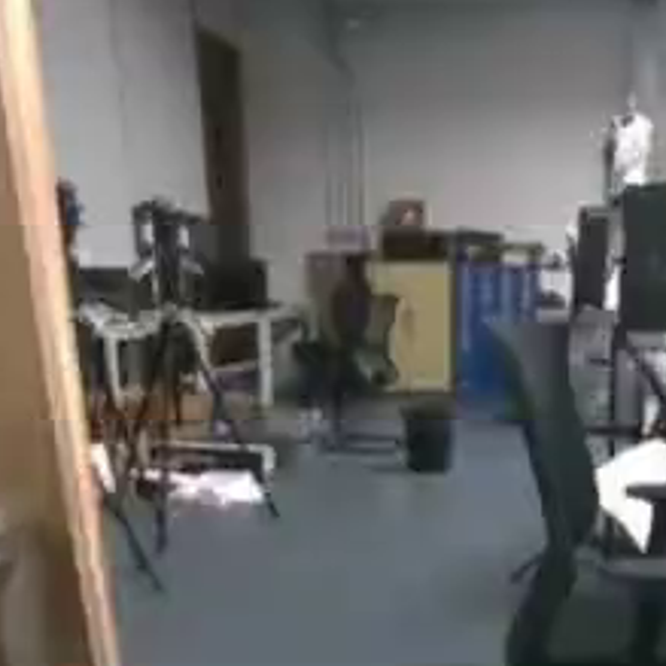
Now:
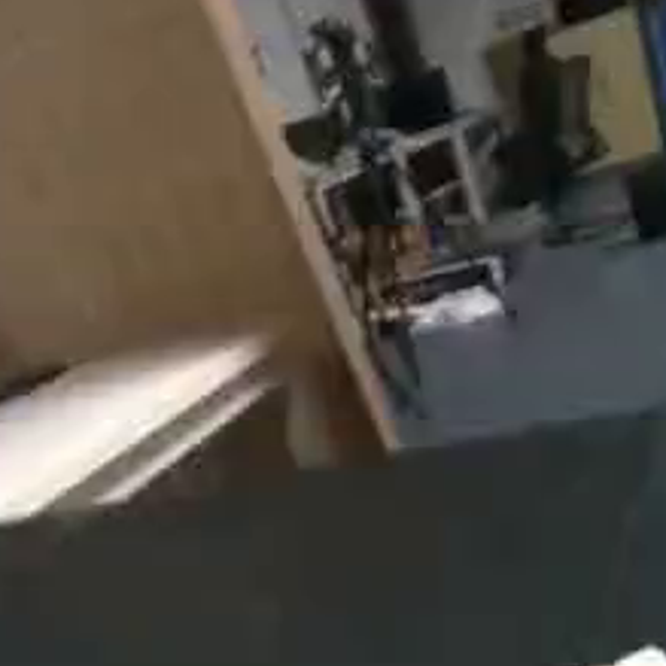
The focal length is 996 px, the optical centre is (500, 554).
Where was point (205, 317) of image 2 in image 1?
out of view
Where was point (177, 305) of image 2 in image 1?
out of view
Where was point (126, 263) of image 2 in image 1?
out of view
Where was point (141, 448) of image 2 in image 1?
out of view
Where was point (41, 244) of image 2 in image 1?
out of view
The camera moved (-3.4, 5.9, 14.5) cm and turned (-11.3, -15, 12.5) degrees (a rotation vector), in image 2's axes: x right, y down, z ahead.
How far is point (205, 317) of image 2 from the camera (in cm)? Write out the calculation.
Same point in image 1: out of view, so can't triangulate
Estimated depth ≈ 145.1 cm
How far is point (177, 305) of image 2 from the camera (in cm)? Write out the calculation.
Same point in image 1: out of view, so can't triangulate
Estimated depth ≈ 144.5 cm
